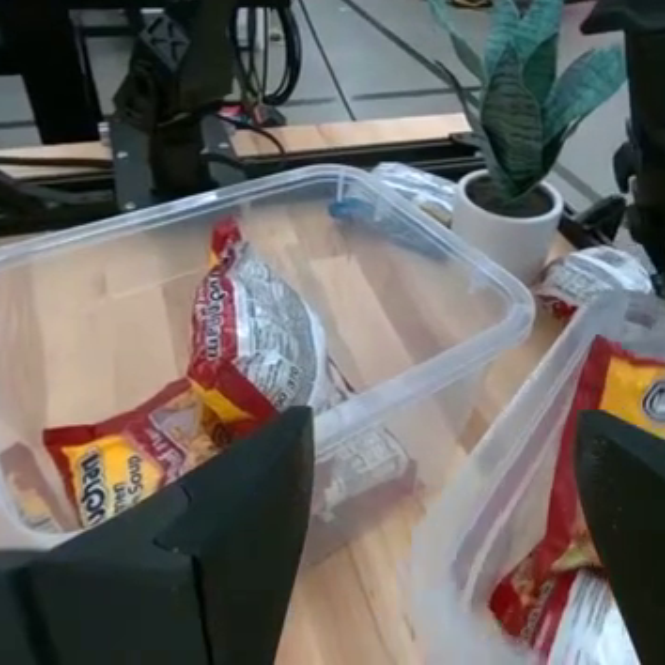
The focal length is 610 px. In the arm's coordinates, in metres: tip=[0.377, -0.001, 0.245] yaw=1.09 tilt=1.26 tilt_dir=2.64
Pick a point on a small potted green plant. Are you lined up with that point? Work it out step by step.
Small potted green plant: pixel (538, 102)
Going straight down, the gripper lands: below the picture
Error right in the picture ≈ 0.107 m
Error up in the picture ≈ 0.409 m
Picture right, in the arm's axes = (cos(yaw), sin(yaw)) = (cos(1.09), sin(1.09)) = (0.462, 0.887)
Picture up, in the arm's axes = (-sin(yaw), cos(yaw)) = (-0.887, 0.462)
Move = error right × picture right + error up × picture up = 0.107 × (0.462, 0.887) + 0.409 × (-0.887, 0.462) = (-0.313, 0.284) m
New position = tip + move = (0.377, -0.001) + (-0.313, 0.284) = (0.064, 0.283) m
Distance to move = √((-0.313)² + 0.284²) = 0.423 m
Lined up (within 0.02 m)? 0.423 ≥ 0.02, so no
